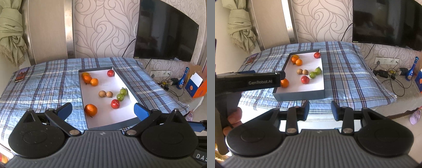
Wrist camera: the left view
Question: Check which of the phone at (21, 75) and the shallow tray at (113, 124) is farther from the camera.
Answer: The phone

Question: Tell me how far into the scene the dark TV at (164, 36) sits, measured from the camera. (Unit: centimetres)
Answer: About 63.9 centimetres

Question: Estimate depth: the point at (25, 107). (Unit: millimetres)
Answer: About 284 millimetres

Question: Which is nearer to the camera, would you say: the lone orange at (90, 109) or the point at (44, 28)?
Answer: The lone orange at (90, 109)

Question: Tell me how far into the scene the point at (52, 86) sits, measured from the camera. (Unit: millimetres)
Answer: About 395 millimetres

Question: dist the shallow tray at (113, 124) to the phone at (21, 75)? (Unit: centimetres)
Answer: About 60.8 centimetres

